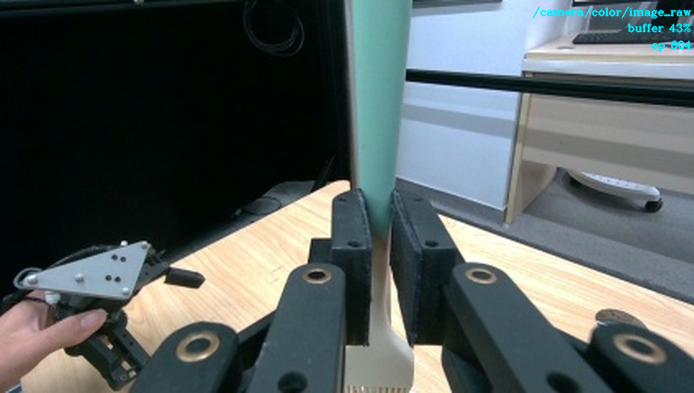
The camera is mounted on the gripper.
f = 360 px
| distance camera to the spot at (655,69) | 101.7cm |
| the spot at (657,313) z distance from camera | 41.6cm |
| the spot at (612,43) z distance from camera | 125.0cm |
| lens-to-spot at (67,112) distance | 106.6cm |
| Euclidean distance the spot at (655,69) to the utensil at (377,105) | 132.8cm |
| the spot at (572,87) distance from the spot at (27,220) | 164.1cm |
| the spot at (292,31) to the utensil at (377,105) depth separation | 145.8cm |
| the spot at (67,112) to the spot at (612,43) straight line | 181.7cm |
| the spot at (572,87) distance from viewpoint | 96.9cm |
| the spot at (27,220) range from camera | 107.8cm |
